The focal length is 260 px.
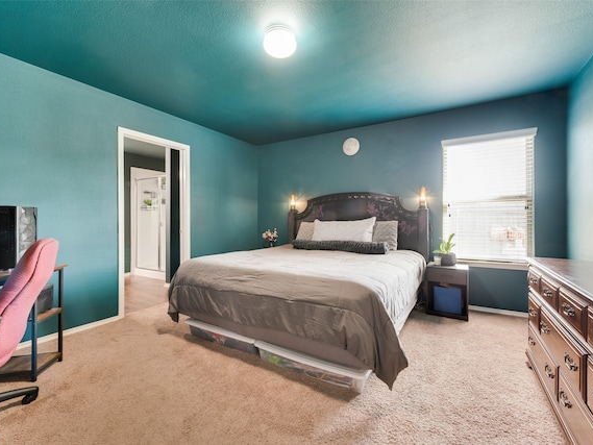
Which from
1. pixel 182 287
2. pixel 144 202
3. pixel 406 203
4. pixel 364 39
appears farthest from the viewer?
pixel 144 202

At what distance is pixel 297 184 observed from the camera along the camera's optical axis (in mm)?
4768

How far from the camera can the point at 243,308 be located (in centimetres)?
209

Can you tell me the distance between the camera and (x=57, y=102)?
269 centimetres

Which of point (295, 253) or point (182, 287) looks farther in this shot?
point (295, 253)

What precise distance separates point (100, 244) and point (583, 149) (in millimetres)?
4997

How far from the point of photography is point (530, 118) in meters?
2.93

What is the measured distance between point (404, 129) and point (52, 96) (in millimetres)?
4113

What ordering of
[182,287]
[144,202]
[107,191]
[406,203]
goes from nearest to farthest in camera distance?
[182,287] → [107,191] → [406,203] → [144,202]

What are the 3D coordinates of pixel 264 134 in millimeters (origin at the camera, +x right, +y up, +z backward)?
(-550, 1523, -4579)

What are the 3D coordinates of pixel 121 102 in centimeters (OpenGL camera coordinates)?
(-206, 142, -317)

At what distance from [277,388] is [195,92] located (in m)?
3.05

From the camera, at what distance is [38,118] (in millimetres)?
2572

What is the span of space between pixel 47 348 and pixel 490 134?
17.1ft

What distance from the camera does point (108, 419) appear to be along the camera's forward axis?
5.03ft

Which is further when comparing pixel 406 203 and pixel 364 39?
pixel 406 203

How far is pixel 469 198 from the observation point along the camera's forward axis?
11.0ft

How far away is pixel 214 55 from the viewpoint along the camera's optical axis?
2316 millimetres

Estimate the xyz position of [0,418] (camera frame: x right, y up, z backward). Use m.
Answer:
(-1.69, -1.12, -1.56)

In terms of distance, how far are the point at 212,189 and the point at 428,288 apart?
347 centimetres

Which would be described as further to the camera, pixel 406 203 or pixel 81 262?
pixel 406 203

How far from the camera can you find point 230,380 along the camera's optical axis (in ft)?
6.13

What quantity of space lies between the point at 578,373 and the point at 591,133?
2216 millimetres
